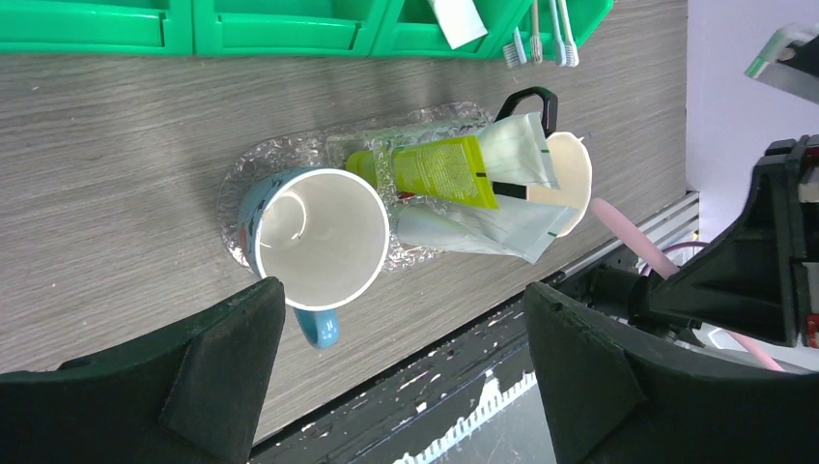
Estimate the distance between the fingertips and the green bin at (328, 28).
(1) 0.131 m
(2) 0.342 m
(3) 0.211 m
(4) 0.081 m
(3)
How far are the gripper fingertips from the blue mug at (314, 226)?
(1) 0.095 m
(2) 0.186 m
(2)
